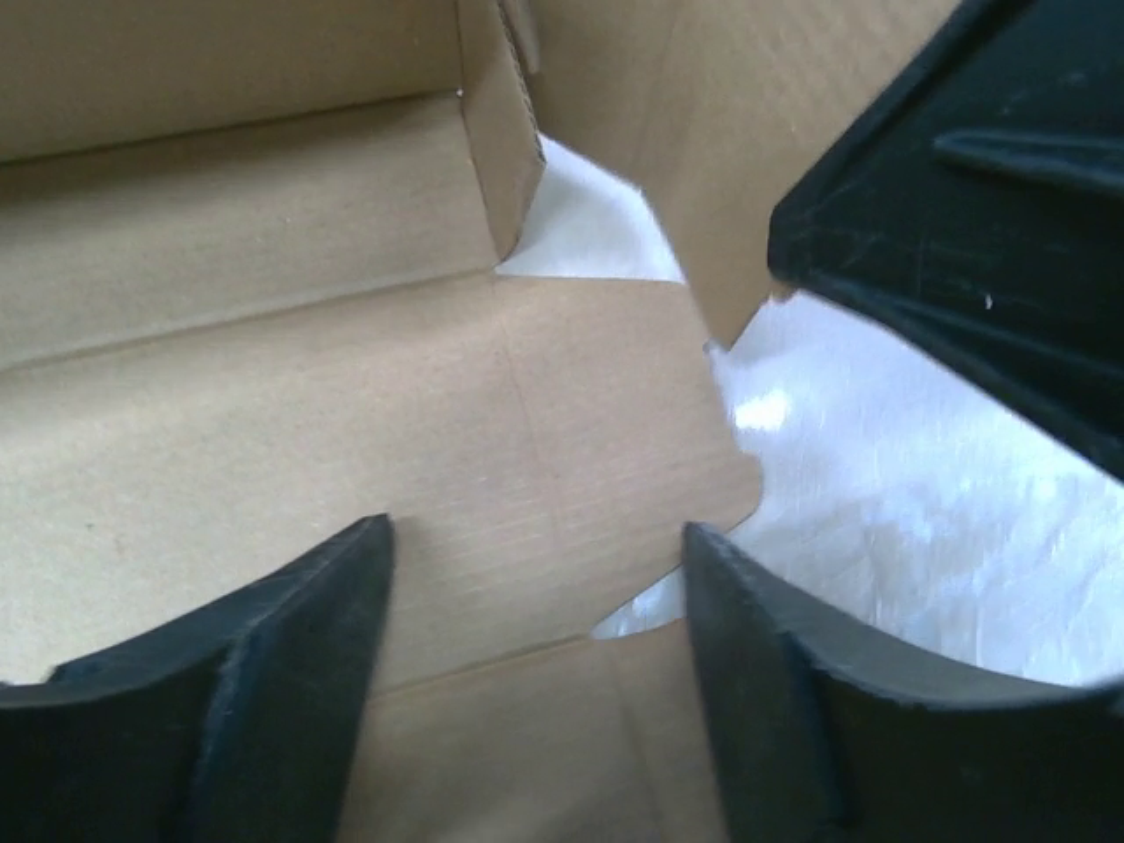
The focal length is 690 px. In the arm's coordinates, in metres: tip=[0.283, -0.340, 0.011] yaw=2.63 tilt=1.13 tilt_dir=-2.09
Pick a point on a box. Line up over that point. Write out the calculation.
Box: at (267, 343)
Spot straight below the gripper: (535, 542)
Gap right in the image ≈ -0.065 m
Gap up in the image ≈ 0.046 m
Image right, in the arm's axes = (cos(yaw), sin(yaw)) = (cos(2.63), sin(2.63)) = (-0.872, 0.490)
Image up, in the arm's axes = (-sin(yaw), cos(yaw)) = (-0.490, -0.872)
Move = gap right · image right + gap up · image up = -0.065 · (-0.872, 0.490) + 0.046 · (-0.490, -0.872) = (0.034, -0.072) m
New position = tip + move = (0.283, -0.340) + (0.034, -0.072) = (0.317, -0.412) m
Length of the move = √(0.034² + (-0.072)²) = 0.080 m
Lined up to begin with (within 0.02 m)? 0.080 ≥ 0.02, so no
